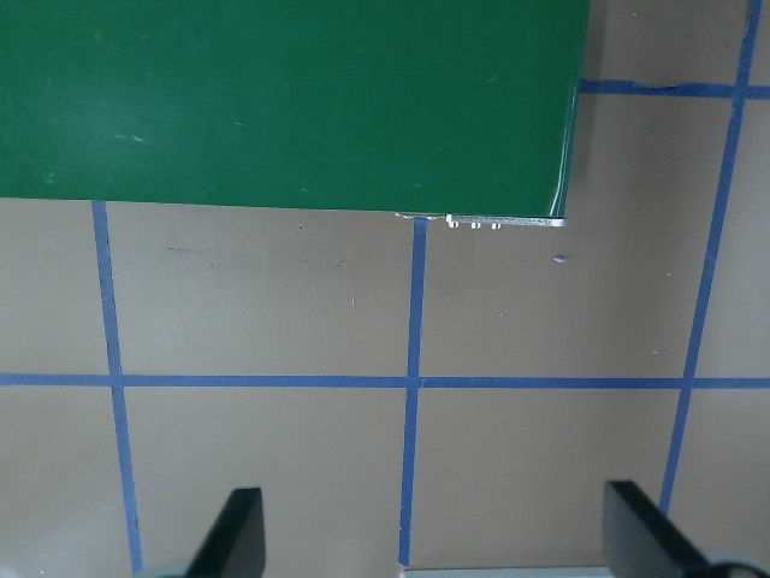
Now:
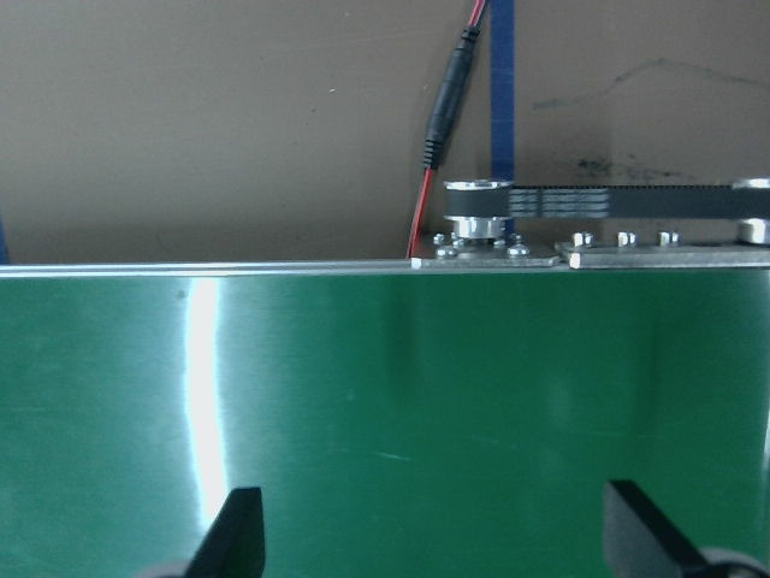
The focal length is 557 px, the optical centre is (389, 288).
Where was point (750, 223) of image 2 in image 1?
out of view
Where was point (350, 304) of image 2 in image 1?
out of view
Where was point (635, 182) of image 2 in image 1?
out of view
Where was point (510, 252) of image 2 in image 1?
out of view
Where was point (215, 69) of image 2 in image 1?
out of view
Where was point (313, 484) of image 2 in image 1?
[309, 99]
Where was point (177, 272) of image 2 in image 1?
out of view
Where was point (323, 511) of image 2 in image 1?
[314, 117]
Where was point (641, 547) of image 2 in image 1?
on the gripper
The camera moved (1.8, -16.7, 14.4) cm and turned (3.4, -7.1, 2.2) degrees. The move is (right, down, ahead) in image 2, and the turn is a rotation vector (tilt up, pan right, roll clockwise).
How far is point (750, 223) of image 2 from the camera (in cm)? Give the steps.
In image 1: out of view, so can't triangulate
Depth: about 18.1 cm
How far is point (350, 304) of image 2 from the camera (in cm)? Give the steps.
In image 1: out of view, so can't triangulate
Depth: about 19.1 cm
